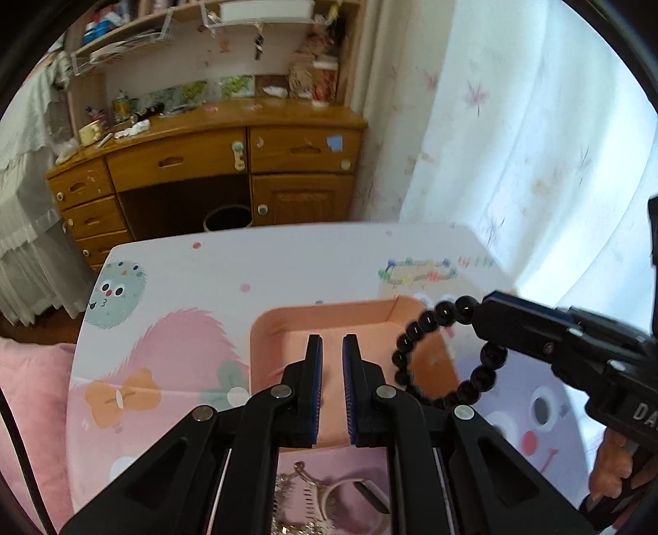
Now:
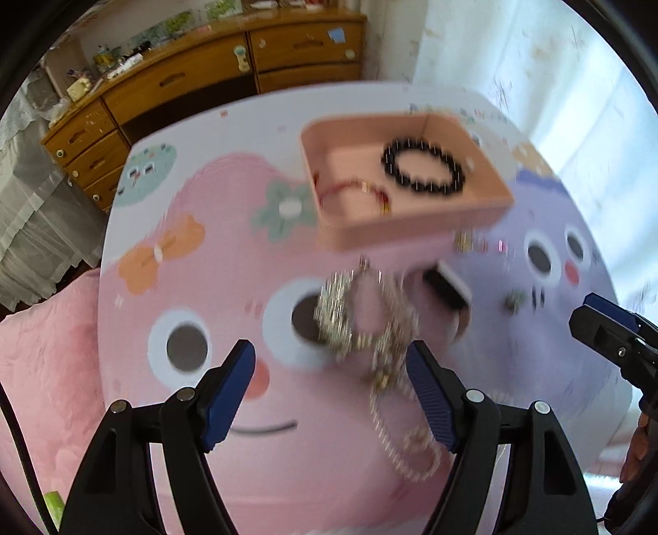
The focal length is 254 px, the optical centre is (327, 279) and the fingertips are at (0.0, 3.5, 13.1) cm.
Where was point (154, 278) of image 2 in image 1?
[115, 420]
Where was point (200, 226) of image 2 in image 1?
[157, 388]
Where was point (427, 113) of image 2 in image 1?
[397, 295]
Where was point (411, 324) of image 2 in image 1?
[327, 531]
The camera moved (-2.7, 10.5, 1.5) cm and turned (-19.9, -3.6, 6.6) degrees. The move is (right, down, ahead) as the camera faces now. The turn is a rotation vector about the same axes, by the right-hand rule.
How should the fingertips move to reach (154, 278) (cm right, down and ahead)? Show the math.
Match in image 1: (115, 420)
Lens distortion: too large to triangulate
Estimated depth: about 20.2 cm
Right of the camera: about -16.6 cm
Down from the camera: about -0.1 cm
Offset = (right, down, depth) - fingertips = (-16.6, -0.1, 20.2) - (0.0, 3.5, 13.1) = (-16.6, -3.6, 7.1) cm
Would closing now pinch that exact spot? no
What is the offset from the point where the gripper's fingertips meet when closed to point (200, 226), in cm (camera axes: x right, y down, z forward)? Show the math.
Match in image 1: (157, 388)
Lens distortion: too large to triangulate
Estimated depth: about 22.2 cm
Right of the camera: about -12.4 cm
Down from the camera: about -5.1 cm
Offset = (right, down, depth) - fingertips = (-12.4, -5.1, 22.2) - (0.0, 3.5, 13.1) = (-12.4, -8.6, 9.1) cm
Would closing now pinch that exact spot? no
